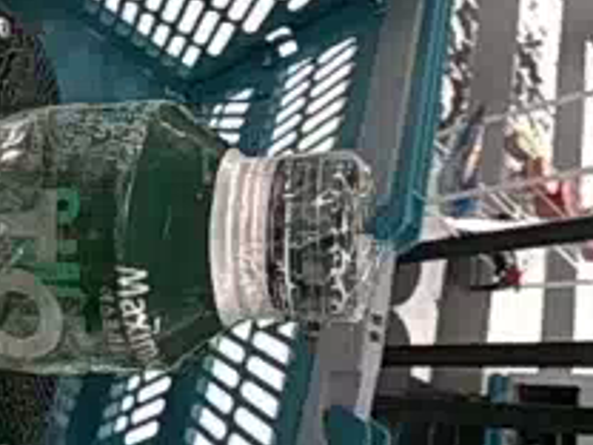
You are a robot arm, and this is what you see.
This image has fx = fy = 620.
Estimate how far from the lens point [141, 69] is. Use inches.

19.3in

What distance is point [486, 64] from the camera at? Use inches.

101.4in

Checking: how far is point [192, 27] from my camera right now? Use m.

0.443m

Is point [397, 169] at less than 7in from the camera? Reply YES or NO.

NO

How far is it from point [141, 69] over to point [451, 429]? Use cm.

188.7cm

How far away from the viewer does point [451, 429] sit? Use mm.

2067mm

